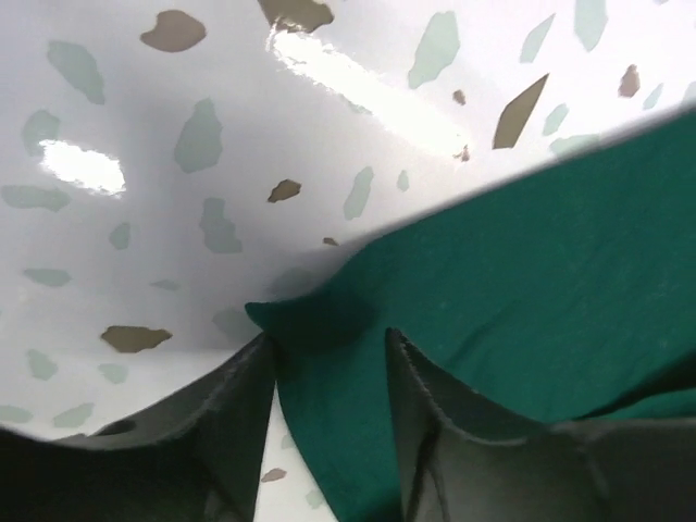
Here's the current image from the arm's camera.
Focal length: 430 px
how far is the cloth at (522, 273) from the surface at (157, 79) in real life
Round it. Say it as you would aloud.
fourteen centimetres

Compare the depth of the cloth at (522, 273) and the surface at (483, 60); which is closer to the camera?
the surface at (483, 60)

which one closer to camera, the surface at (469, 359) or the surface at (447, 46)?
the surface at (447, 46)

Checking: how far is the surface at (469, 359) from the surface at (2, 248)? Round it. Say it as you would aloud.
seventeen centimetres

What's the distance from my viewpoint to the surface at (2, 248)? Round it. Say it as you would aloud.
eleven centimetres

